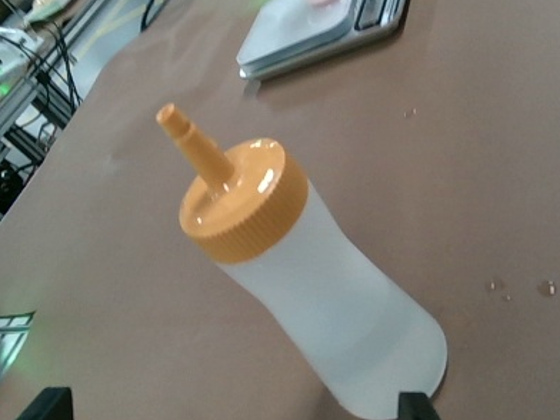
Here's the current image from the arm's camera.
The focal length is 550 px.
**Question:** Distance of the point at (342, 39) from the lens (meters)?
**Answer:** The range from the camera to the point at (342, 39) is 0.57 m.

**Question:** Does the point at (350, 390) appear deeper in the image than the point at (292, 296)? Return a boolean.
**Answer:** true

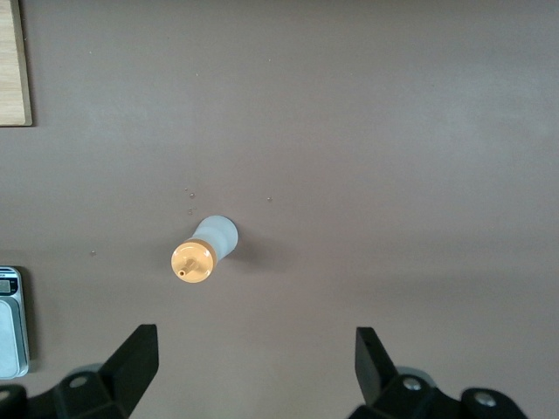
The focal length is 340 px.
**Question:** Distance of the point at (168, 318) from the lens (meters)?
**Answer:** The range from the camera to the point at (168, 318) is 0.60 m.

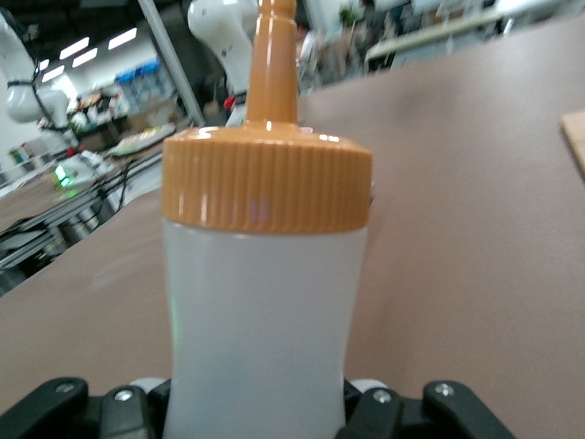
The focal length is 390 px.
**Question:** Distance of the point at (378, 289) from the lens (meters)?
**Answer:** The range from the camera to the point at (378, 289) is 0.36 m.

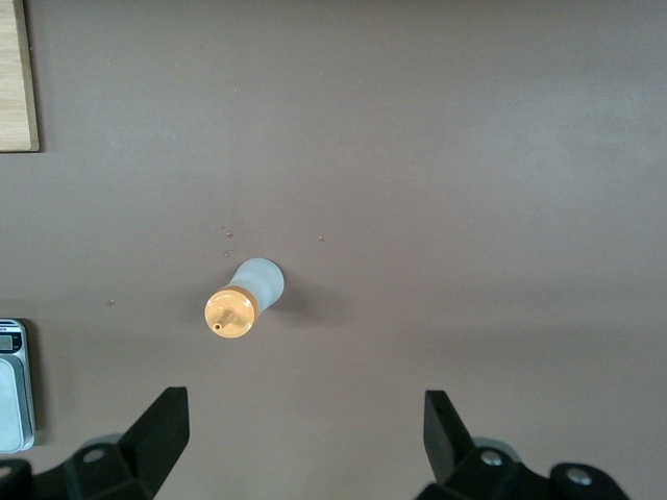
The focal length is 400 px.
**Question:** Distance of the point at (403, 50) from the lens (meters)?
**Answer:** The range from the camera to the point at (403, 50) is 0.53 m.

